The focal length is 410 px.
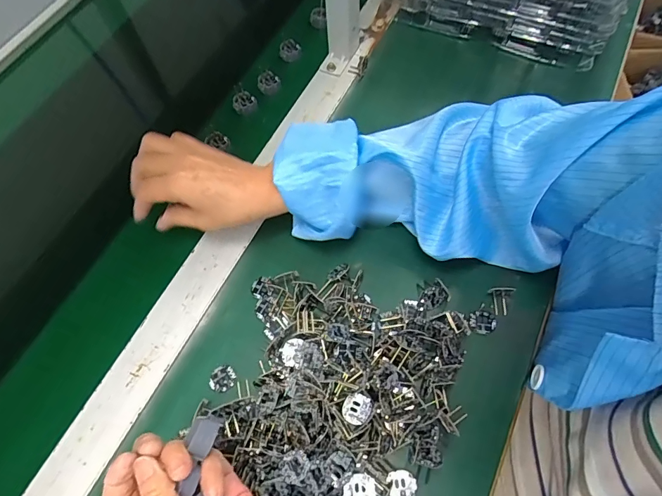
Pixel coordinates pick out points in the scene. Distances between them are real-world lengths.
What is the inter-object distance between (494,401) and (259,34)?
1075mm

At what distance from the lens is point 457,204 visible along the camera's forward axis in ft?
1.212

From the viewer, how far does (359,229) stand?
41.6 cm

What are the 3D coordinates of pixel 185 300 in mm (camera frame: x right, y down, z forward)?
(-144, 53, 411)

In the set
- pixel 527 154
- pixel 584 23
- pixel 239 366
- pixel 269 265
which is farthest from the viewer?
pixel 584 23

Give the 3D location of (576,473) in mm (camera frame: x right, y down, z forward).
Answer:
(176, 161, 286)

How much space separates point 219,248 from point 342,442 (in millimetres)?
226

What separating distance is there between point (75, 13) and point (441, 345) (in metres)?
0.760

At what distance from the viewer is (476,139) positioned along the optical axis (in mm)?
364

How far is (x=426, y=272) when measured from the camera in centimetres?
41.1

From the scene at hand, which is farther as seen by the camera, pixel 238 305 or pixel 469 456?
pixel 238 305

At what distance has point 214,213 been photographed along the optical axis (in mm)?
385

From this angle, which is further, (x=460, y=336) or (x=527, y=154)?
(x=460, y=336)

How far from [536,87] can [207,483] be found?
588 millimetres

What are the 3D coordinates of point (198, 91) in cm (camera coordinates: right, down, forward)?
(-37.2, -43.5, 117.9)

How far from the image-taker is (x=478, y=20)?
525mm

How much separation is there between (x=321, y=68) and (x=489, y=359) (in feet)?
1.324

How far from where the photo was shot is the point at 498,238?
0.397 m

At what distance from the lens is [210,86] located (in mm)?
1183

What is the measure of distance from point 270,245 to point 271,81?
0.239 meters

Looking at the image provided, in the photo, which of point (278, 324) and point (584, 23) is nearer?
point (278, 324)

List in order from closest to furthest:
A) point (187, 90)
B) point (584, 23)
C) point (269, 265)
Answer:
point (269, 265), point (584, 23), point (187, 90)

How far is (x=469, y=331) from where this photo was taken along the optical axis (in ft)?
1.251
